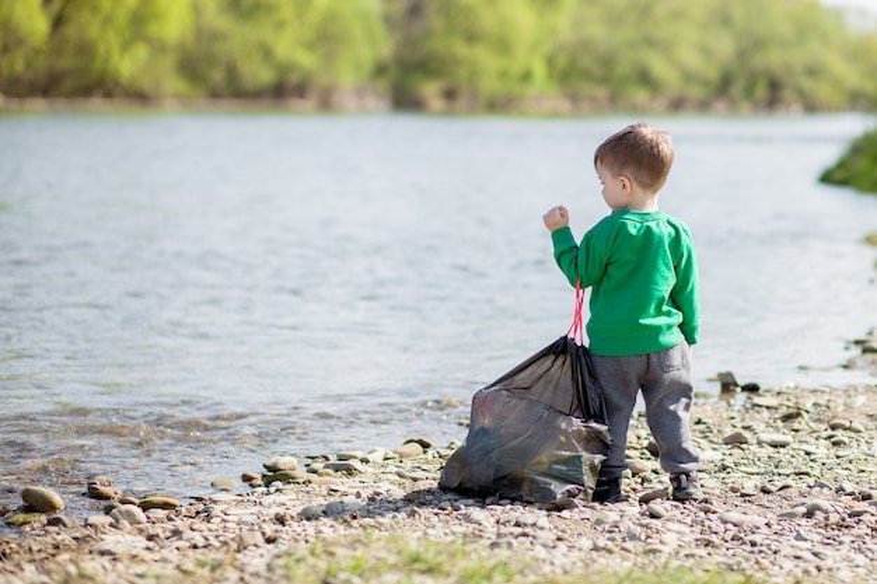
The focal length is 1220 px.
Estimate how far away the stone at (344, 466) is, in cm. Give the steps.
Edges: (324, 467), (362, 467)
Real span ≈ 25.3 cm
Apparent span = 362 - 324 = 38 px
Distance = focal length * real span / apparent span = 1220 * 25.3 / 38 = 812.3 cm
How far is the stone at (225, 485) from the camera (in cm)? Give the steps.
Edges: (210, 484), (237, 484)
Real span ≈ 17.0 cm
Apparent span = 237 - 210 = 27 px
Distance = focal length * real span / apparent span = 1220 * 17.0 / 27 = 768.1 cm
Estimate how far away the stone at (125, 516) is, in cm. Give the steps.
Edges: (110, 511), (146, 522)
Real span ≈ 20.5 cm
Apparent span = sqrt((146 - 110)^2 + (522 - 511)^2) = 38 px
Distance = focal length * real span / apparent span = 1220 * 20.5 / 38 = 658.2 cm
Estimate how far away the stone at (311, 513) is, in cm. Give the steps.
Edges: (298, 514), (323, 510)
Real span ≈ 13.2 cm
Apparent span = sqrt((323 - 298)^2 + (514 - 510)^2) = 25 px
Distance = focal length * real span / apparent span = 1220 * 13.2 / 25 = 644.2 cm
